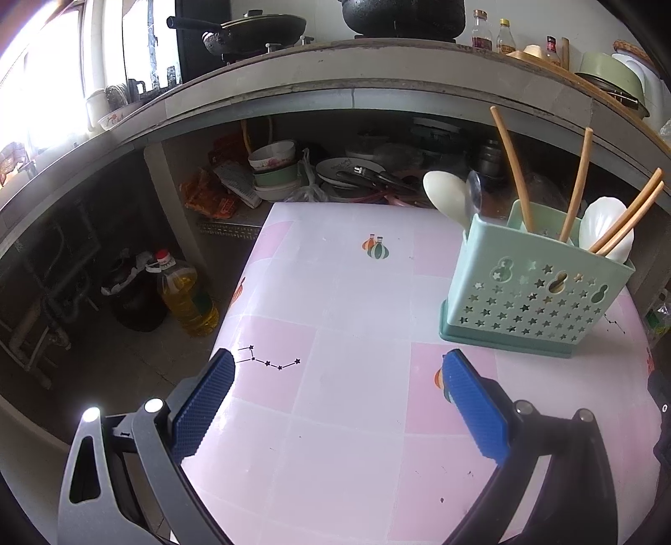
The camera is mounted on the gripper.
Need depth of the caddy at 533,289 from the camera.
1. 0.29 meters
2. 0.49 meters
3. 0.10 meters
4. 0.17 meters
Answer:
4
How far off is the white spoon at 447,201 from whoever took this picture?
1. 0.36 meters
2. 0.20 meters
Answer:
2
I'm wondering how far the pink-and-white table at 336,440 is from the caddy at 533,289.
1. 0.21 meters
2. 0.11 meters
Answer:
1
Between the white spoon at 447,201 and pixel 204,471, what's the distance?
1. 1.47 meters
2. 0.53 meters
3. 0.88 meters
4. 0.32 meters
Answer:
4
